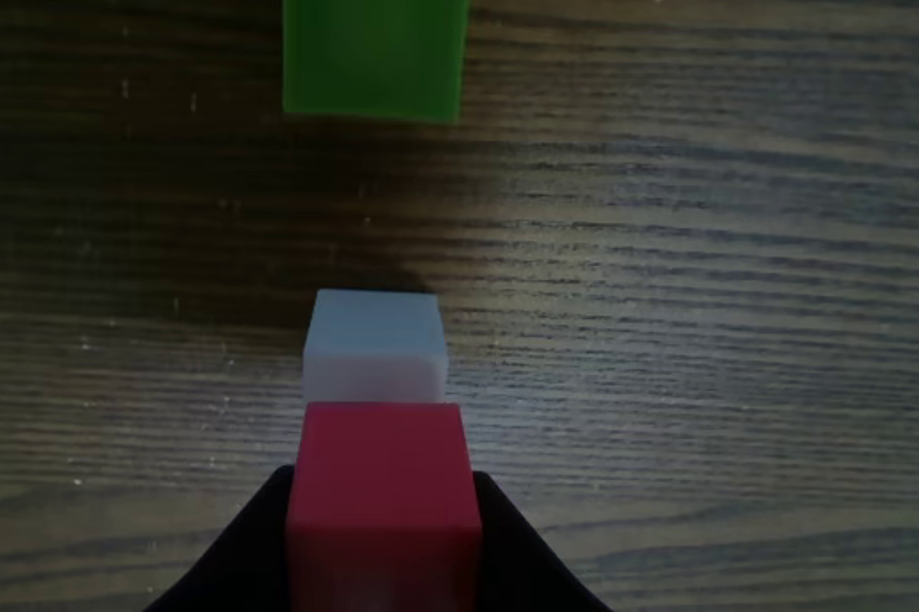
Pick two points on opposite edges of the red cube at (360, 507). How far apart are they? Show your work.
Real size ≈ 2.5 cm
Edge pixels: (289, 507), (477, 507)
Size in pixels = 477 - 289 = 188 px
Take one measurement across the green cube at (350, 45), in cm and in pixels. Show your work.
Real size ≈ 2.5 cm
Edge pixels: (284, 45), (463, 45)
Size in pixels = 463 - 284 = 179 px
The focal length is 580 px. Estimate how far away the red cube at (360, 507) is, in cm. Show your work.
Distance = focal length · real size / size in pixels = 580 · 2.5 / 188 = 7.7 cm
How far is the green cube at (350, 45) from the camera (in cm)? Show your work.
Distance = focal length · real size / size in pixels = 580 · 2.5 / 179 = 8.1 cm
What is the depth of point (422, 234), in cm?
12.1
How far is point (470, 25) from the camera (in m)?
0.10
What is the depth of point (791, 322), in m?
0.13
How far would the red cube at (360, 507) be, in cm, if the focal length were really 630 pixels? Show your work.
Distance = focal length · real size / size in pixels = 630 · 2.5 / 188 = 8.4 cm
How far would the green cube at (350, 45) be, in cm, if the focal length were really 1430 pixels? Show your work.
Distance = focal length · real size / size in pixels = 1430 · 2.5 / 179 = 20.0 cm
